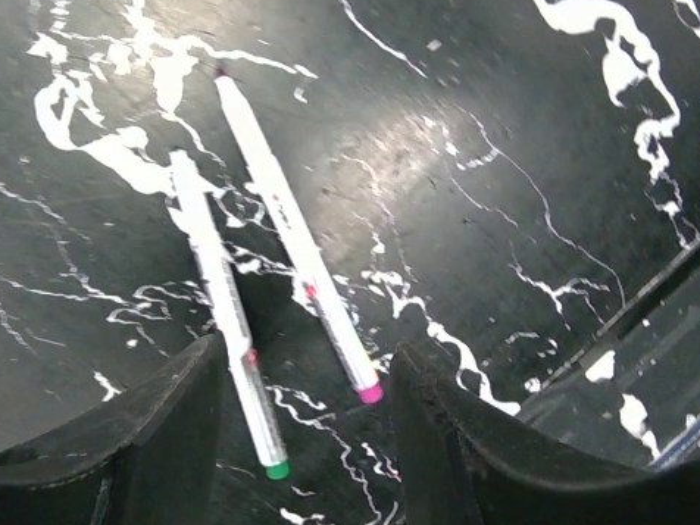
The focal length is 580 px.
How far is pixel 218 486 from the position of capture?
22.6 centimetres

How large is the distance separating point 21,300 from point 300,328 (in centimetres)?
9.9

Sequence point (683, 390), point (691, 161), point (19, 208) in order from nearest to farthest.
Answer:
point (19, 208), point (691, 161), point (683, 390)

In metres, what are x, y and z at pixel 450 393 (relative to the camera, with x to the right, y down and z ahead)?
(0.018, 0.023, 0.103)

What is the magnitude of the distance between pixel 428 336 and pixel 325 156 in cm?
8.1

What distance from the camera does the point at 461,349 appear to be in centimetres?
23.3

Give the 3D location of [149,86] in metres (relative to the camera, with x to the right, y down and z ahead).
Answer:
(-0.066, -0.058, 0.185)

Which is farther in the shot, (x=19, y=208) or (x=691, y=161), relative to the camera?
(x=691, y=161)

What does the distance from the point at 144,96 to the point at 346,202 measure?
7.7 cm

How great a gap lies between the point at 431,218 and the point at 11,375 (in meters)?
0.163

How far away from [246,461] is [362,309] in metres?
0.077

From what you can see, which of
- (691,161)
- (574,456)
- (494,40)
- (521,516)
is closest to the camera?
(521,516)

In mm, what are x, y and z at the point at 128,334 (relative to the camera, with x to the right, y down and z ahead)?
(-80, 26, 203)

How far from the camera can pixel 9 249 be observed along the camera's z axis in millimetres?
188

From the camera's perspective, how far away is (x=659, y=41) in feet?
0.719

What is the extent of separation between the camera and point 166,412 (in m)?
0.091

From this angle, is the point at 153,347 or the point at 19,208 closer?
the point at 19,208

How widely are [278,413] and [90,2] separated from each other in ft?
0.518

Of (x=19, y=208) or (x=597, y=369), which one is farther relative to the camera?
(x=597, y=369)

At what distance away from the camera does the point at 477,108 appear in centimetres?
21.1

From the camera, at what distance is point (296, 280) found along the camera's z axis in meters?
0.212

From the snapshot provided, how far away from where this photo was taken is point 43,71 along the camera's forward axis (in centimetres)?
17.7

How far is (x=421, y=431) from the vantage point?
10.1cm
